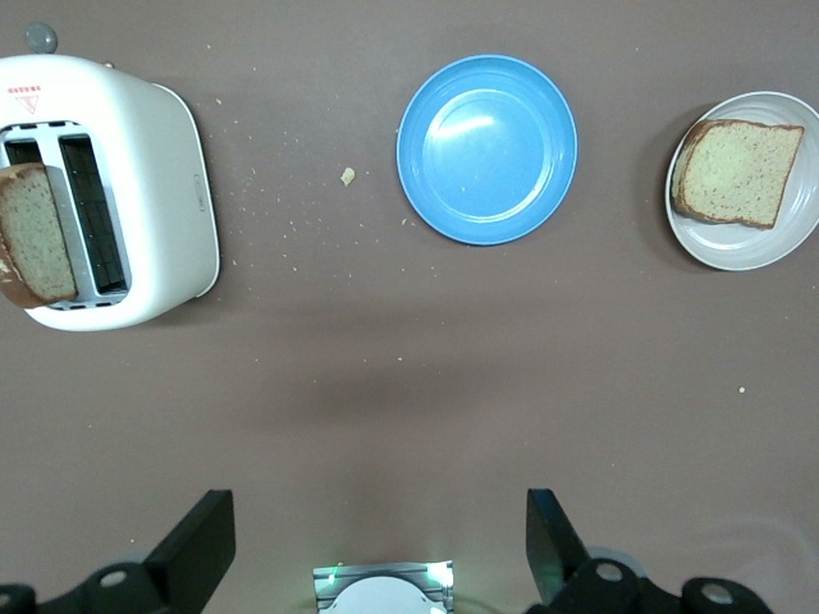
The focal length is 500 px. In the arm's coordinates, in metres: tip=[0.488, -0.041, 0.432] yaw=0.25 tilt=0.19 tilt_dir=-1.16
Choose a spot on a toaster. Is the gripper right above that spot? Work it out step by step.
Toaster: at (141, 191)
Spot straight below the gripper: (392, 263)
Error right in the image ≈ -0.204 m
Error up in the image ≈ 0.093 m
Image right, in the arm's axes = (cos(yaw), sin(yaw)) = (cos(0.25), sin(0.25)) = (0.969, 0.247)
Image up, in the arm's axes = (-sin(yaw), cos(yaw)) = (-0.247, 0.969)
Move = error right * image right + error up * image up = -0.204 * (0.969, 0.247) + 0.093 * (-0.247, 0.969) = (-0.221, 0.040) m
Goal = tip + move = (0.488, -0.041) + (-0.221, 0.040) = (0.267, -0.001) m
Length of the move = sqrt((-0.221)^2 + 0.040^2) = 0.225 m
Lined up (within 0.02 m)? 0.225 >= 0.02, so no
